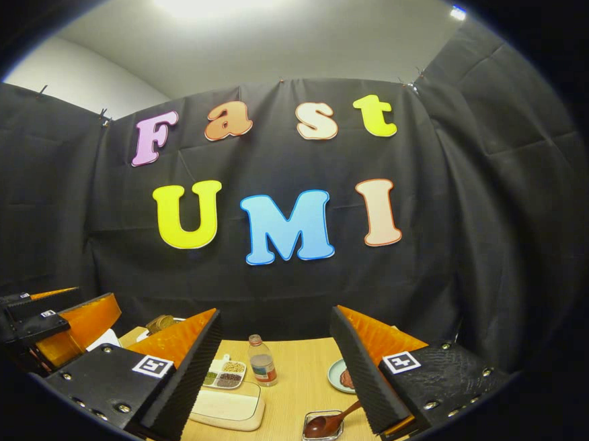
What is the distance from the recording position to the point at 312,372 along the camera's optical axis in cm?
50.2

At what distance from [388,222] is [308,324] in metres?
0.575

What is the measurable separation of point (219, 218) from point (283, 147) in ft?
1.449

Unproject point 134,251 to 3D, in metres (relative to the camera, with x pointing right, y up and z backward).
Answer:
(-0.699, -0.159, -0.760)

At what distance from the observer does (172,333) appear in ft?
0.309

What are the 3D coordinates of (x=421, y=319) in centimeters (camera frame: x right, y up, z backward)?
(57.5, -49.1, -74.6)

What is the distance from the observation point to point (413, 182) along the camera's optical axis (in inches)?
33.83

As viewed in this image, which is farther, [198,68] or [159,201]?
[198,68]

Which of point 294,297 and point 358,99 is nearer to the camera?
point 294,297

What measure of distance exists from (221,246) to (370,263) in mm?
605

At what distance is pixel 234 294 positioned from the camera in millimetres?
815

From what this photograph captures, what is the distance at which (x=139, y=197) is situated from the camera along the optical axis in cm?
78.1

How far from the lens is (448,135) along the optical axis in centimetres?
80.0

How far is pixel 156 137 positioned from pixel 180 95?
5.288ft

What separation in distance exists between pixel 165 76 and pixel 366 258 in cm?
252.4

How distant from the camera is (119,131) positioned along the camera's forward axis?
0.754 meters

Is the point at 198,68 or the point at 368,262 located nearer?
the point at 368,262

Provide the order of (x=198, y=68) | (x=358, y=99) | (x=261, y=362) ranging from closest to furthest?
(x=261, y=362) → (x=358, y=99) → (x=198, y=68)

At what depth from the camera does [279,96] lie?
3.129ft

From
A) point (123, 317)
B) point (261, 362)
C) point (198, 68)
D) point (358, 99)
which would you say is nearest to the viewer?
point (261, 362)

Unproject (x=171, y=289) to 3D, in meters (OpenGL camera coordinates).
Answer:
(-0.525, -0.346, -0.790)

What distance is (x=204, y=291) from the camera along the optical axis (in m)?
0.808

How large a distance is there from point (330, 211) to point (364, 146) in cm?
38.7
